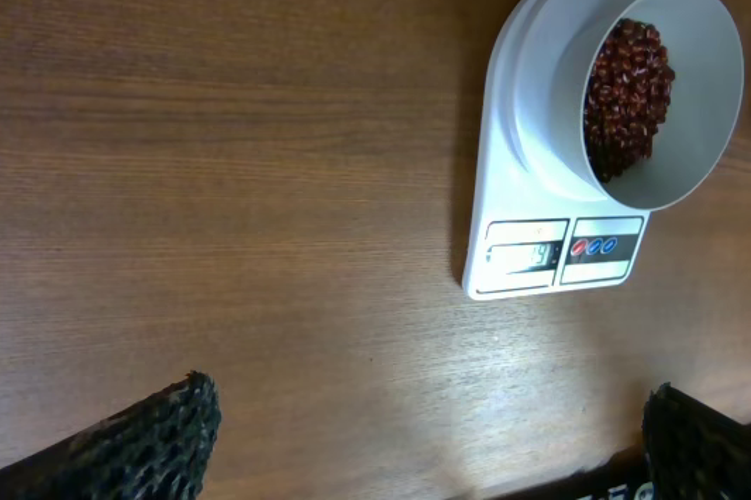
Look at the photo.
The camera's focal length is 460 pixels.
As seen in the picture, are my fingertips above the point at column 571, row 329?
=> No.
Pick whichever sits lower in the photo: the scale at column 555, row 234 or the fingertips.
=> The fingertips.
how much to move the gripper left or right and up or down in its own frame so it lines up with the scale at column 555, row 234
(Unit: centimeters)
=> Right by 8.4cm, then down by 6.5cm.
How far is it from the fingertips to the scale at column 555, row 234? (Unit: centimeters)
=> 25.3cm.
